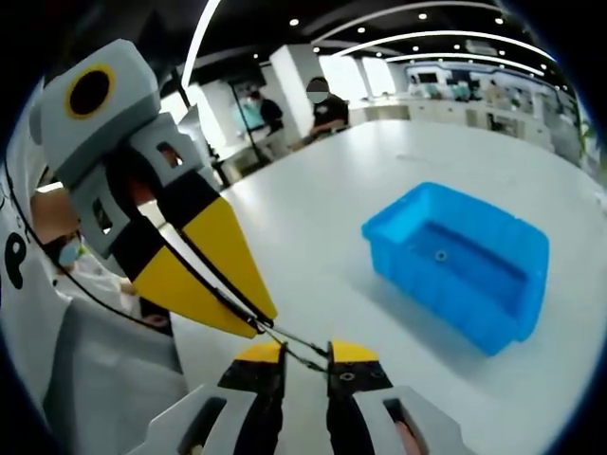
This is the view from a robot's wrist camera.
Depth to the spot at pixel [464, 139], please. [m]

~0.434 meters

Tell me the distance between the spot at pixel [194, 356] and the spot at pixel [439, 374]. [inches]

~9.5 inches

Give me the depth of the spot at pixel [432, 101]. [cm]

~152.7 centimeters

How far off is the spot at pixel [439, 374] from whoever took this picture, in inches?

~4.0 inches

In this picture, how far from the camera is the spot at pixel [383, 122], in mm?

~834 millimeters

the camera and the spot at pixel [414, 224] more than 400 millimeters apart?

no

